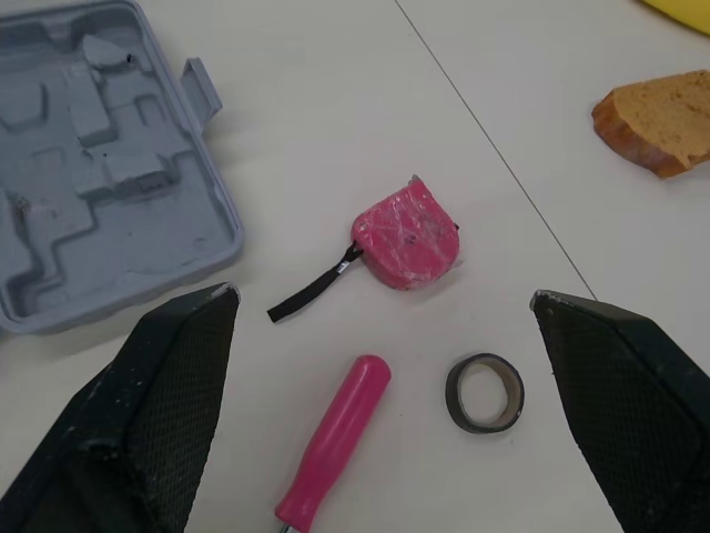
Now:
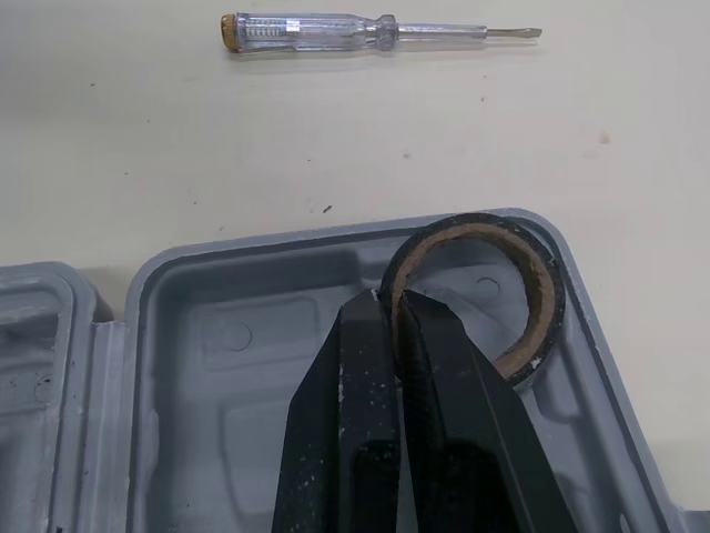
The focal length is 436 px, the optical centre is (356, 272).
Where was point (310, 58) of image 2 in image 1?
out of view
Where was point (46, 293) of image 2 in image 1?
out of view
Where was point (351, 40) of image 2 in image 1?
out of view
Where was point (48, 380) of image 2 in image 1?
out of view
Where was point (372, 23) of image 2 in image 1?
out of view
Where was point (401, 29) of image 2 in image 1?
out of view
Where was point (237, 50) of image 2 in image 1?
out of view
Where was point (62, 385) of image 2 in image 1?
out of view
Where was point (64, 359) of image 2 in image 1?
out of view
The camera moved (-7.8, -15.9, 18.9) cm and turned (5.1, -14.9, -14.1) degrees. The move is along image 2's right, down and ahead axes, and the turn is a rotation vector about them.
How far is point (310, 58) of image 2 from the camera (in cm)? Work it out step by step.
In image 1: out of view, so can't triangulate
Estimated depth ≈ 17.4 cm
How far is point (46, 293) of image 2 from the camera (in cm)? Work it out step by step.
In image 1: out of view, so can't triangulate
Estimated depth ≈ 11.2 cm
